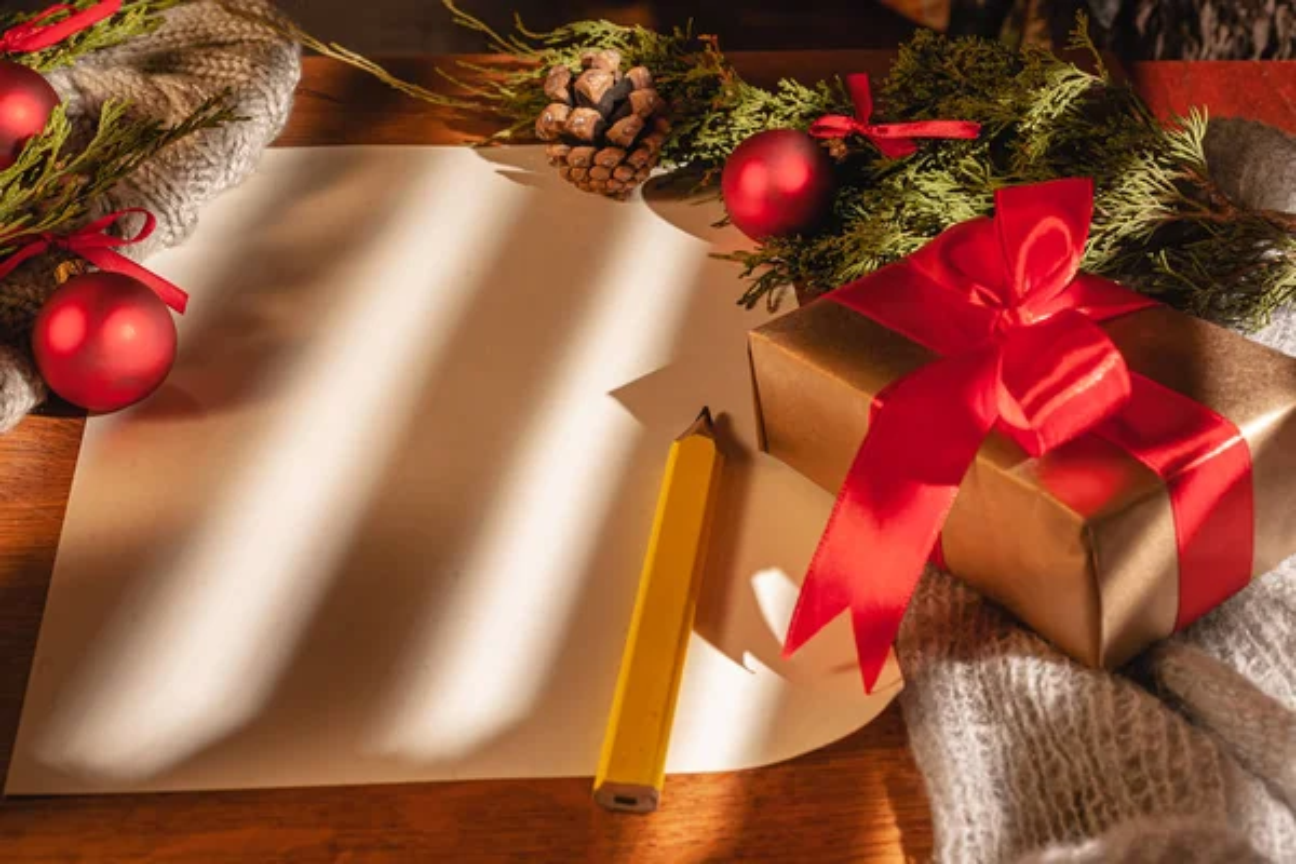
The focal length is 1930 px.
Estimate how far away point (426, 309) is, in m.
0.782
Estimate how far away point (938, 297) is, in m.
0.667
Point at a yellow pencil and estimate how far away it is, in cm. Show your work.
Pixel: (659, 629)
Edge pixels: (621, 806), (703, 409)
Size in pixels = √((703 - 621)² + (806 - 409)²) = 405 px
True size ≈ 13.3 cm
Depth = focal length · true size / size in pixels = 1930 · 13.3 / 405 = 63.4 cm
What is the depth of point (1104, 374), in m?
0.615
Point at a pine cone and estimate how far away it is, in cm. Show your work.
Pixel: (603, 124)
Edge pixels: (586, 52), (621, 197)
Size in pixels = √((621 - 586)² + (197 - 52)²) = 149 px
True size ≈ 6.3 cm
Depth = focal length · true size / size in pixels = 1930 · 6.3 / 149 = 81.6 cm
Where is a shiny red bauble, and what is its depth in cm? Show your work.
Pixel: (104, 342)
Edge pixels: (33, 342), (173, 342)
Size in pixels = 173 - 33 = 140 px
True size ≈ 5.2 cm
Depth = focal length · true size / size in pixels = 1930 · 5.2 / 140 = 71.7 cm
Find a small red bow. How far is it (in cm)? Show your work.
Pixel: (886, 132)
Edge pixels: (817, 119), (975, 137)
Size in pixels = √((975 - 817)² + (137 - 119)²) = 159 px
True size ≈ 6.3 cm
Depth = focal length · true size / size in pixels = 1930 · 6.3 / 159 = 76.5 cm
